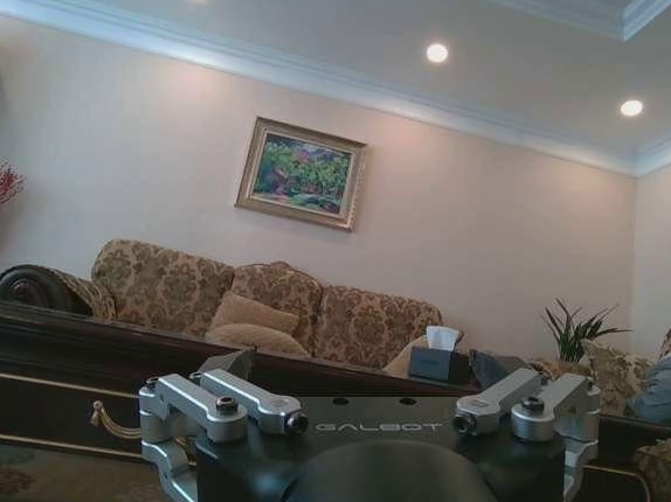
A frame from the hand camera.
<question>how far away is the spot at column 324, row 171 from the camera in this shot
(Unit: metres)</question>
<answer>About 3.099 m from the camera.</answer>
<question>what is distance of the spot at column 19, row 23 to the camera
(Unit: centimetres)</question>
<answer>The camera is 296.7 cm from the spot at column 19, row 23.</answer>
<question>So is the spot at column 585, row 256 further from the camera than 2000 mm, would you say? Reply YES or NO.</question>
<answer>YES</answer>
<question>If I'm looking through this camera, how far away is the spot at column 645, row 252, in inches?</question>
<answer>I'd say 130.5 in.</answer>
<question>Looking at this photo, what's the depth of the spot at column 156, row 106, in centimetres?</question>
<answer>The camera is 301.2 cm from the spot at column 156, row 106.</answer>
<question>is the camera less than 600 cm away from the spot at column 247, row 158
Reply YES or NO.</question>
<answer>YES</answer>
